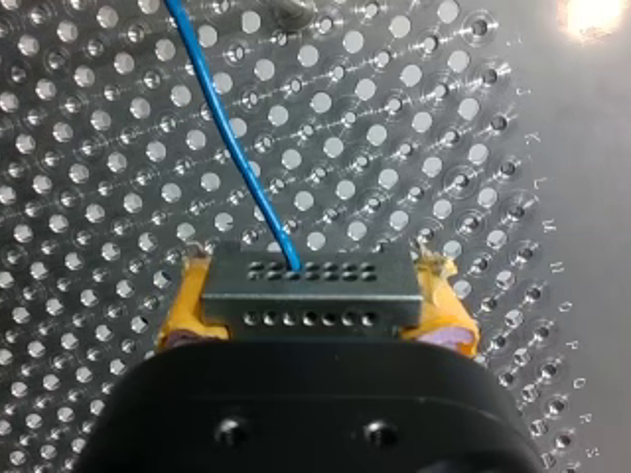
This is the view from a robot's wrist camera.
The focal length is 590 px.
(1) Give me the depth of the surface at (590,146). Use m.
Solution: 0.279 m
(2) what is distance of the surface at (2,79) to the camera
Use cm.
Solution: 30.0 cm
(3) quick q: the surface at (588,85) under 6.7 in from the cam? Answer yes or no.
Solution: No
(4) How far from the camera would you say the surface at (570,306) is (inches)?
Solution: 11.8 in
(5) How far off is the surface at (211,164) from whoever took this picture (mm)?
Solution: 301 mm
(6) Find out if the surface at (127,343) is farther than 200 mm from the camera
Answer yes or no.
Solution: Yes
